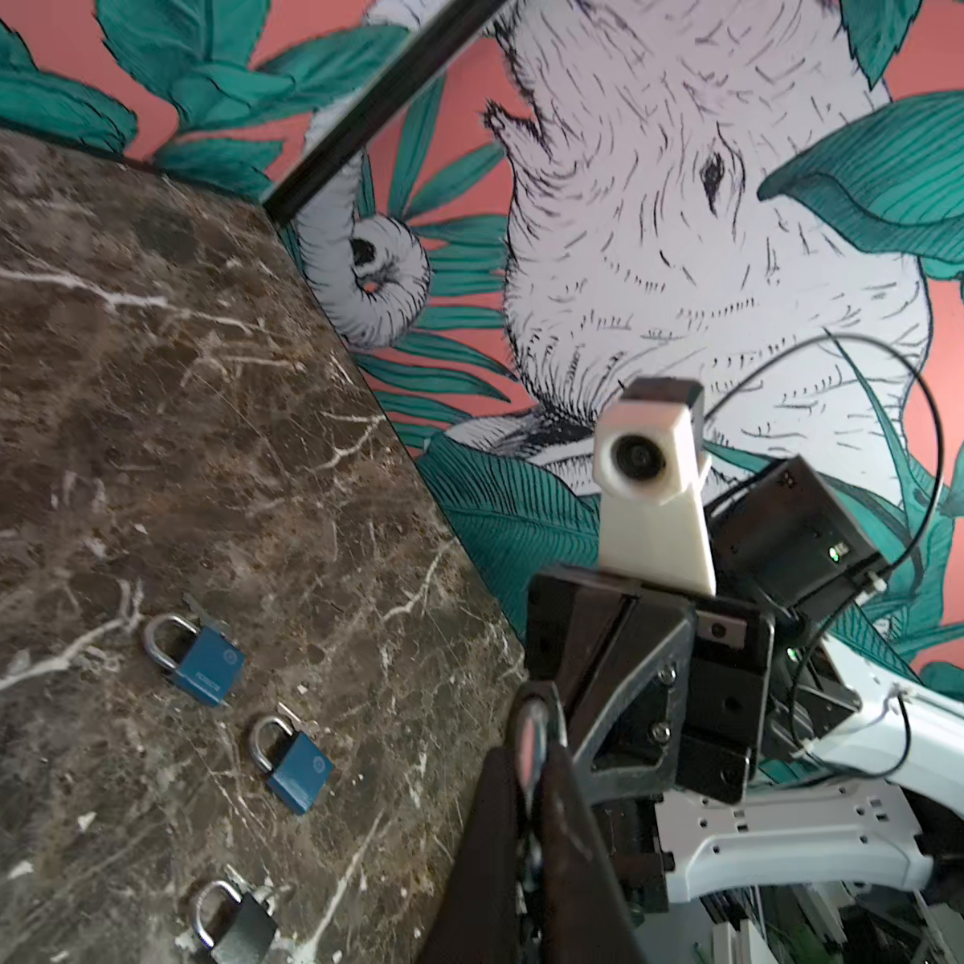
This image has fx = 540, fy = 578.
The estimate for the length of the padlock at pixel 211,664 is 6.4 centimetres.
In this image, the depth of the padlock at pixel 211,664 is roughly 35.2 centimetres.
